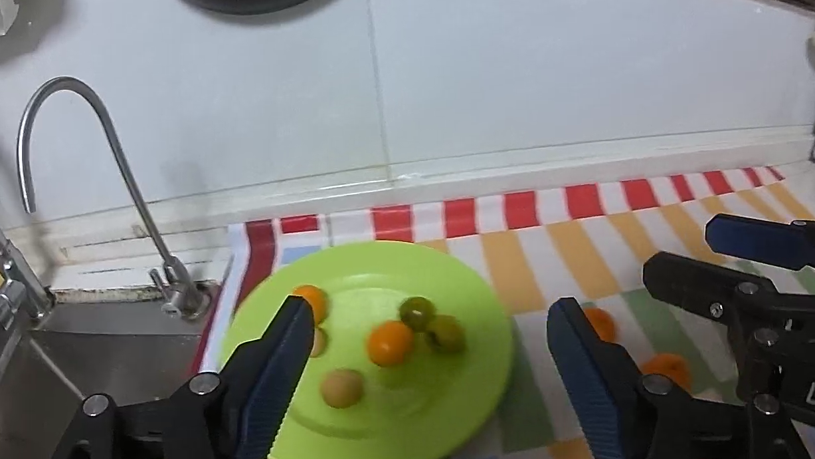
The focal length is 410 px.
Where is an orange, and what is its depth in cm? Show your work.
Position in the image: (388, 344)
Opposite edges: (366, 343), (413, 343)
Span in pixels = 413 - 366 = 47 px
Actual span: about 3.2 cm
Distance = focal length * actual span / span in pixels = 410 * 3.2 / 47 = 27.9 cm
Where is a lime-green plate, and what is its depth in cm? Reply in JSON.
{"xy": [422, 408], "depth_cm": 24.6}
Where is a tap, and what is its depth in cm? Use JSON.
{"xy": [182, 299], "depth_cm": 32.1}
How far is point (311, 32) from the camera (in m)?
0.325
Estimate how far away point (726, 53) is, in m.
0.381
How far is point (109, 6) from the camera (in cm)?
26.5
